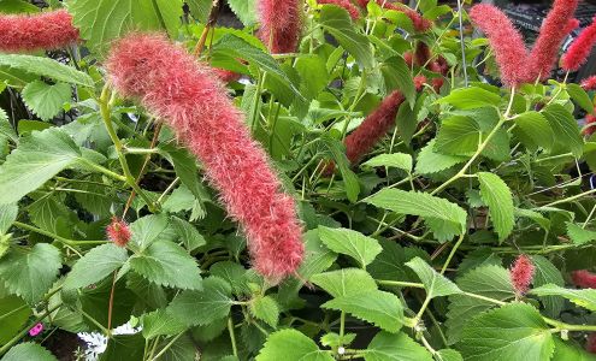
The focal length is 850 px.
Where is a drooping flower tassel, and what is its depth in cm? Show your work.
Location: (214, 145)
Endpoints: (133, 34), (299, 265)
Size in pixels = sqrt((299 - 133)^2 + (265 - 34)^2) = 284 px
Actual size ≈ 8.2 cm
Depth = focal length * actual size / size in pixels = 850 * 8.2 / 284 = 24.5 cm
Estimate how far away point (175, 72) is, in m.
0.249
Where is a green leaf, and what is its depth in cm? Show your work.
Location: (422, 207)
Endpoints: (370, 196), (466, 218)
Size in pixels = sqrt((466 - 370)^2 + (218 - 196)^2) = 98 px
Actual size ≈ 3.7 cm
Depth = focal length * actual size / size in pixels = 850 * 3.7 / 98 = 32.1 cm
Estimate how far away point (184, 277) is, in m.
0.286
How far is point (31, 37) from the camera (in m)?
0.300
